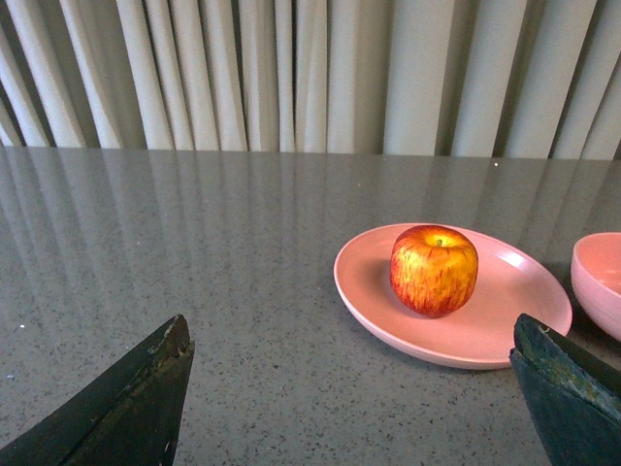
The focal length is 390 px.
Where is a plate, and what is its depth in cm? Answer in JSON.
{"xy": [473, 337], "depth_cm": 30.8}
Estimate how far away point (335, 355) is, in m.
0.294
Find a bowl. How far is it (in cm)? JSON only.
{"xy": [596, 259], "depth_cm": 35.0}
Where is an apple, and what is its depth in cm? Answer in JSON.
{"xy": [434, 259], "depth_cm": 29.1}
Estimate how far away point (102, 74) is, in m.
0.686
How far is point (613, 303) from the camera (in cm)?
27.6
